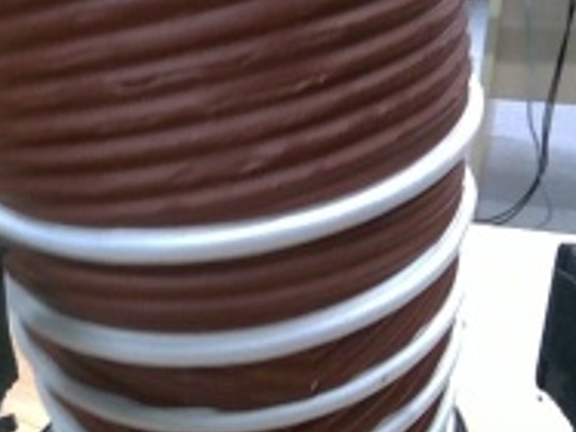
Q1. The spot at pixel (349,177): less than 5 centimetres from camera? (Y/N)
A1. N

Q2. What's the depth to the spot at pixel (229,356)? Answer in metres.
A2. 0.091

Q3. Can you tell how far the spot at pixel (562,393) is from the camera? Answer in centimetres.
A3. 9.2

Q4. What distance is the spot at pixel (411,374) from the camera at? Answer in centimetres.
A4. 10.8

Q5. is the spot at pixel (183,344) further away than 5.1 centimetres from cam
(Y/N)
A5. Y

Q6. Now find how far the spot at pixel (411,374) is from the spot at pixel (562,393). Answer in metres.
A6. 0.023

